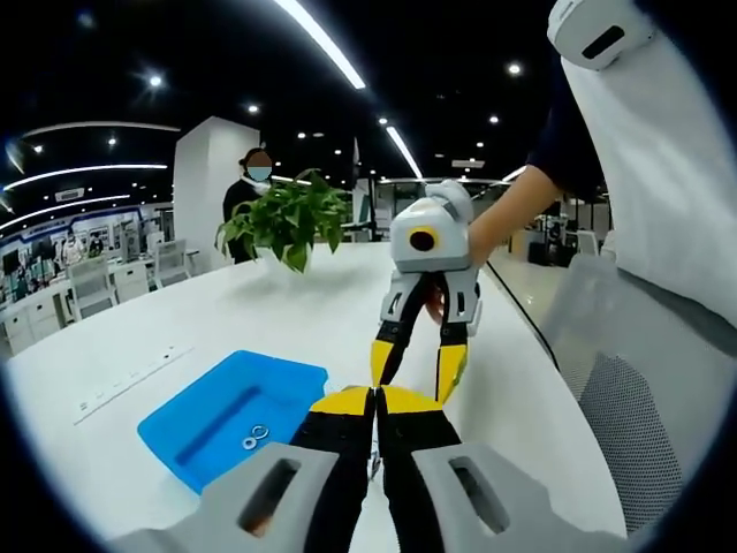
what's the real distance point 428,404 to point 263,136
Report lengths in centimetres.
444 cm
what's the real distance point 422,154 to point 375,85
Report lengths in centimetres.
275 cm
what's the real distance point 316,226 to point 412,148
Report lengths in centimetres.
520 cm
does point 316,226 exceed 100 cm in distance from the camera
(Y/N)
N
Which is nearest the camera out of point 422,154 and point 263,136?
point 263,136
